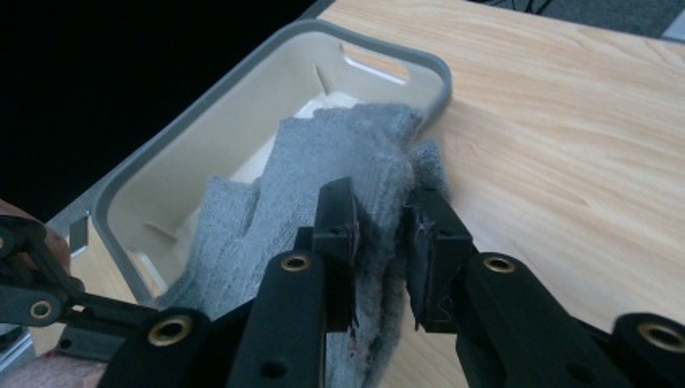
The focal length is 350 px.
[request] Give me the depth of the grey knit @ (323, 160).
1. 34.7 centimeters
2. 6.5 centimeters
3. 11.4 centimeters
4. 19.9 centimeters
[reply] 3
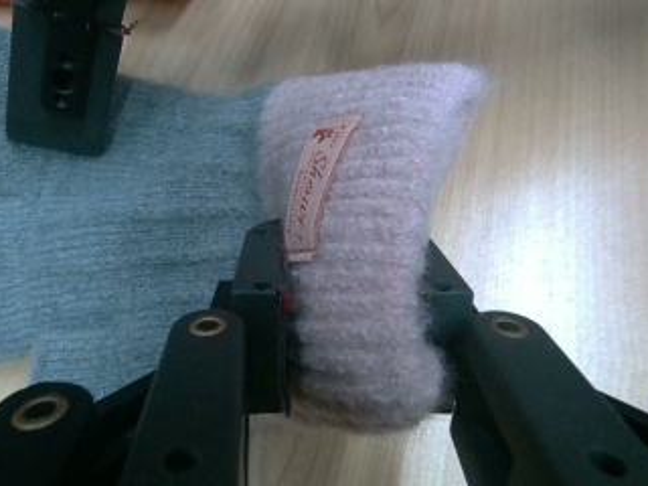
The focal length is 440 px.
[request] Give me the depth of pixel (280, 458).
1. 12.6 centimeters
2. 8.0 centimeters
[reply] 1
